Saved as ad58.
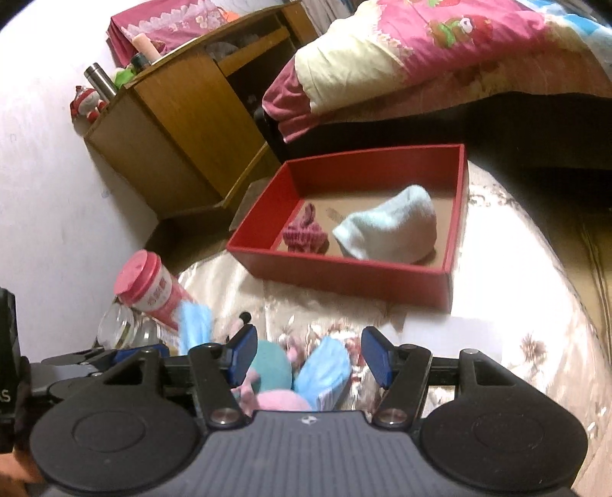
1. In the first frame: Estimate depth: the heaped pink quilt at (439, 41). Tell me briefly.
Approximately 286 mm.
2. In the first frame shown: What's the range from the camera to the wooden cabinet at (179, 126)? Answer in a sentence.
The camera is 713 mm from the wooden cabinet at (179, 126).
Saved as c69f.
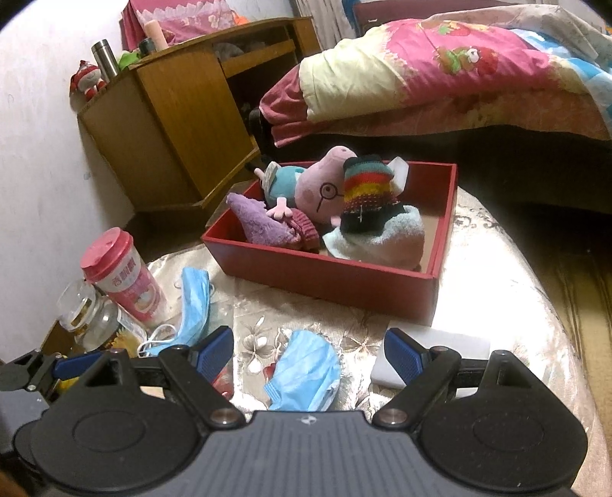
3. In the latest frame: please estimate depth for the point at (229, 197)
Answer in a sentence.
It's roughly 344 mm from the lens.
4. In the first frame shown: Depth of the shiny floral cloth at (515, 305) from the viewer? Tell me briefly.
222 mm.
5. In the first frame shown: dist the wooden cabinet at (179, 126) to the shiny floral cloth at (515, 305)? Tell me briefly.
About 889 mm apart.
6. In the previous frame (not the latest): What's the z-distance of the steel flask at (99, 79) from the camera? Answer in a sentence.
I'd estimate 601 mm.
